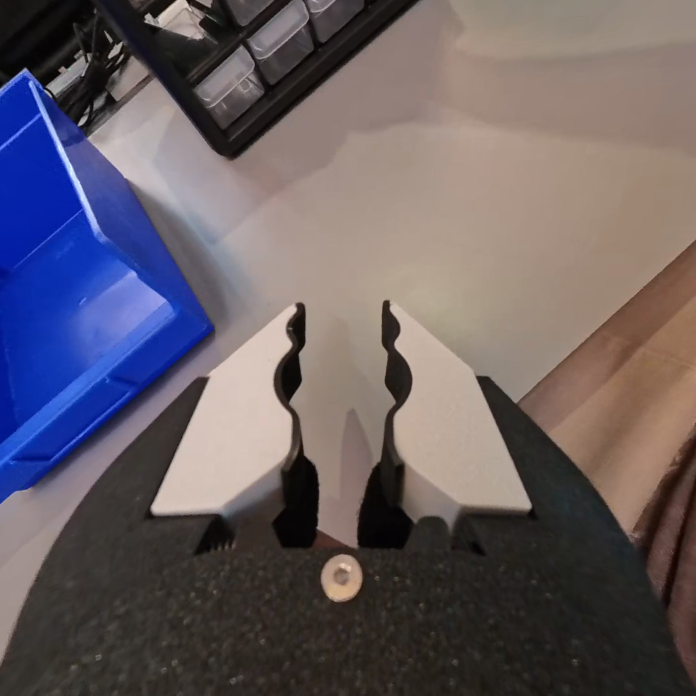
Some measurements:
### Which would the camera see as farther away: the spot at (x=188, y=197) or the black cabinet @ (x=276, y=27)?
The spot at (x=188, y=197).

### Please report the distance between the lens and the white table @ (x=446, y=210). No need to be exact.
226 mm.

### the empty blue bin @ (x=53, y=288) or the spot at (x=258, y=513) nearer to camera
The spot at (x=258, y=513).

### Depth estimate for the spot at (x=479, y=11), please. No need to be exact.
284 mm.

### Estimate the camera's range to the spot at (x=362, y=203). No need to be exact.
252 mm.

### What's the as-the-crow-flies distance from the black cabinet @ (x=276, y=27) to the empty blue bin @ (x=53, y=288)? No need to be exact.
316 mm.

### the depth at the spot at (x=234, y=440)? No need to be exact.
76 mm.

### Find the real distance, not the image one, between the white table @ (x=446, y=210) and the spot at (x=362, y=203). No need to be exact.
63 mm.

